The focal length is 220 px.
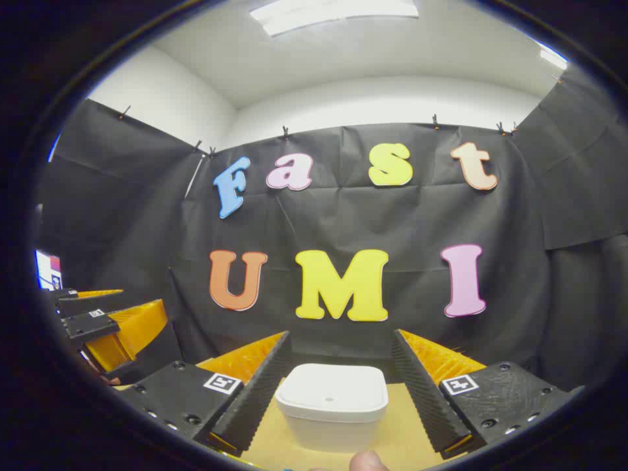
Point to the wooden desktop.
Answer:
(405, 432)

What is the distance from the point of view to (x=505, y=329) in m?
0.478

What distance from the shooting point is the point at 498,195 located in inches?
22.89

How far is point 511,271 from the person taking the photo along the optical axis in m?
0.518

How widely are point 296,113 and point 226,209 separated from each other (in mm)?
1173

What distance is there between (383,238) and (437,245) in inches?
7.82

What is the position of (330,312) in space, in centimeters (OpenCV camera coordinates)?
(5.2, 30.2, 70.4)

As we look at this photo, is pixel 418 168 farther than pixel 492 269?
Yes

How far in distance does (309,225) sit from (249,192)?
379 millimetres

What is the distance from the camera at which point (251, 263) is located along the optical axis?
862mm

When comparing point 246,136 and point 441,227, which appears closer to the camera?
point 441,227

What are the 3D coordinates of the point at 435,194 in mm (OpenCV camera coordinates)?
(455, -190, 714)

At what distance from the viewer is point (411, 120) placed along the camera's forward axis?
2.869 feet

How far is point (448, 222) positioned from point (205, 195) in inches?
45.59

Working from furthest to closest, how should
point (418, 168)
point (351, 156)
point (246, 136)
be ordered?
point (246, 136)
point (351, 156)
point (418, 168)

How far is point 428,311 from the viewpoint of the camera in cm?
59.9

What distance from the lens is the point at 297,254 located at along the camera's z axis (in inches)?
31.96

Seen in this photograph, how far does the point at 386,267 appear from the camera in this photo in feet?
2.277
